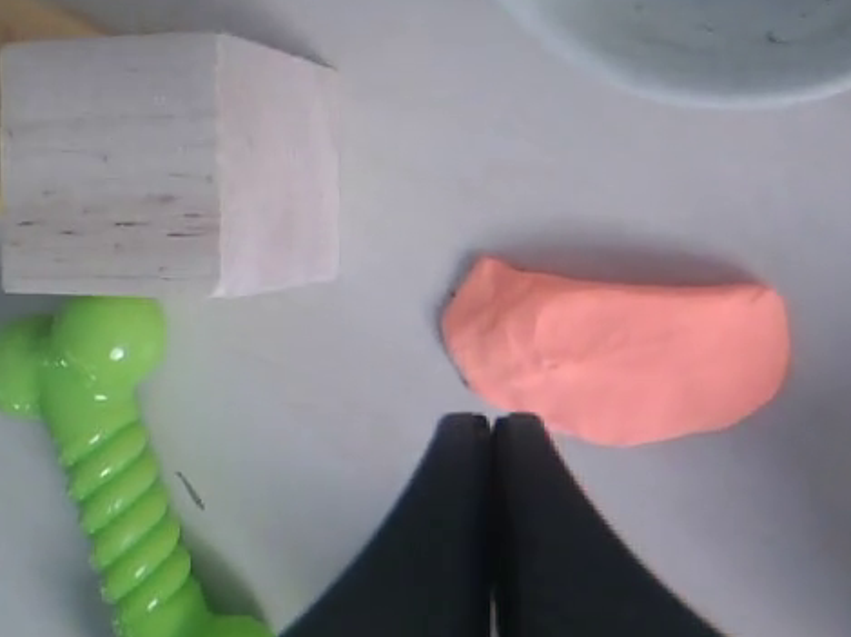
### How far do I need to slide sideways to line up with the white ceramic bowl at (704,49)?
Around 5.1 centimetres to the right.

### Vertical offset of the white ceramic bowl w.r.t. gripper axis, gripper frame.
That's 4.0 centimetres up, gripper frame.

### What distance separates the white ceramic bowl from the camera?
The camera is 20.9 centimetres from the white ceramic bowl.

